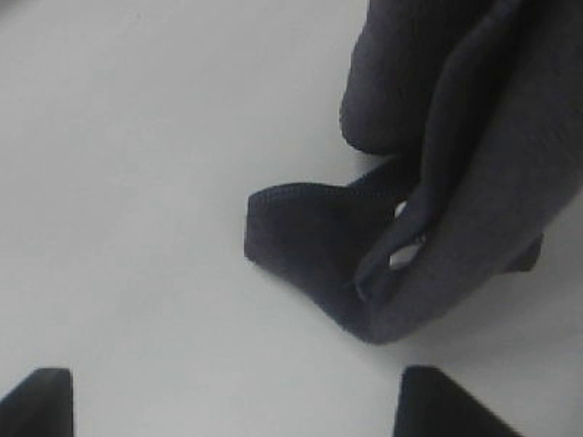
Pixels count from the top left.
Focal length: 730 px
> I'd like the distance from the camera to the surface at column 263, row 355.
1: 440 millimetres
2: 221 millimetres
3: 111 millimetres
2: 221 millimetres
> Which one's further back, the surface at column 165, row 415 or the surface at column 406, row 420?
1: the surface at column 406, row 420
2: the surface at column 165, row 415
2: the surface at column 165, row 415
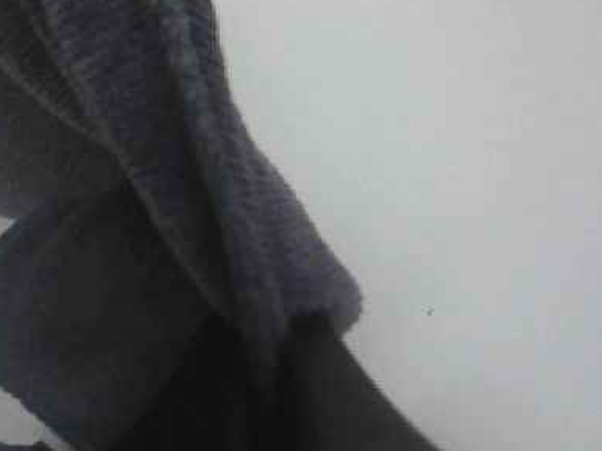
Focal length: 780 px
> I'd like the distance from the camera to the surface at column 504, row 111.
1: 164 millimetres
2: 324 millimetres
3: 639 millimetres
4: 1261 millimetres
3: 639 millimetres
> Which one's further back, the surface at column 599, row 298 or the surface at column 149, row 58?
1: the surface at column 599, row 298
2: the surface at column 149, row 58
1: the surface at column 599, row 298
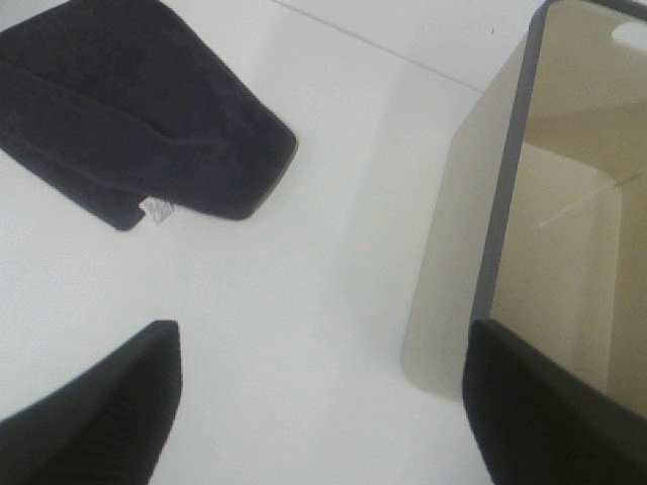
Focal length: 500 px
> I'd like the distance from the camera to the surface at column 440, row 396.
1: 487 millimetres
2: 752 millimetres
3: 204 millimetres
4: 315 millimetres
1: 487 millimetres
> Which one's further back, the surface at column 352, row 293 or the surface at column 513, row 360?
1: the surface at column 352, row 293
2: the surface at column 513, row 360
1: the surface at column 352, row 293
